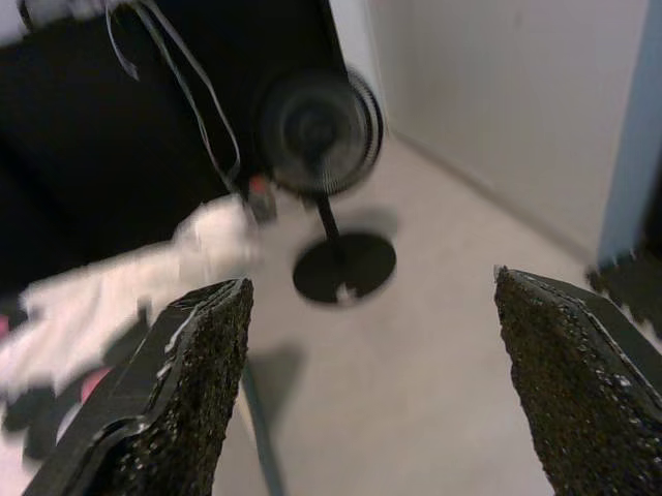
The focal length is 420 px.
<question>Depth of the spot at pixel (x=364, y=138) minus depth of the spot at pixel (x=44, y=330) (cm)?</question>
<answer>33.2 centimeters</answer>
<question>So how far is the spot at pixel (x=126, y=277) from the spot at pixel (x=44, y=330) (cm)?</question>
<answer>13.6 centimeters</answer>
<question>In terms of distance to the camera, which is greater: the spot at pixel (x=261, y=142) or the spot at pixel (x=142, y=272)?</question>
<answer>the spot at pixel (x=261, y=142)</answer>
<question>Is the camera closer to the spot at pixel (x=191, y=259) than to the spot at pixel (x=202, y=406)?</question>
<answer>no</answer>
